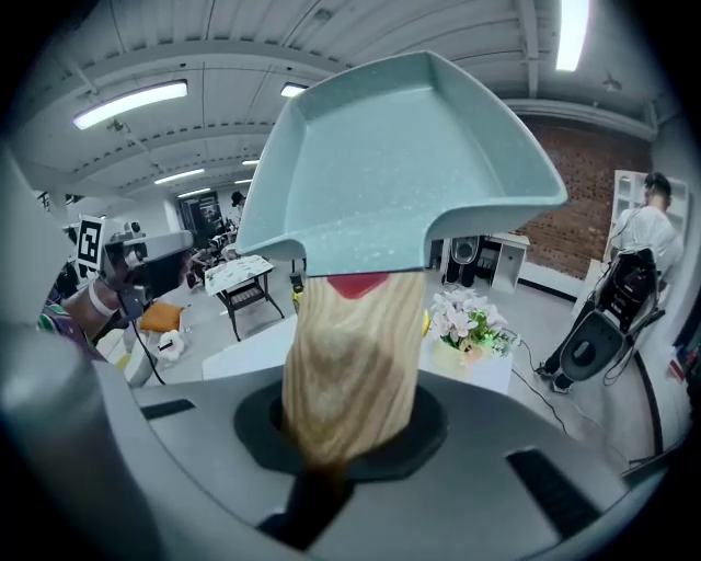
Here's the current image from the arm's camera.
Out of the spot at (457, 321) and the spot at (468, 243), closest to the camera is the spot at (457, 321).
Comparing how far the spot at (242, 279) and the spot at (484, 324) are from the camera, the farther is the spot at (242, 279).
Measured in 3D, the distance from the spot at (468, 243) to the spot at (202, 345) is 363.4 centimetres.
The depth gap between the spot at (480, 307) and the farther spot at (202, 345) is 129.7 centimetres.
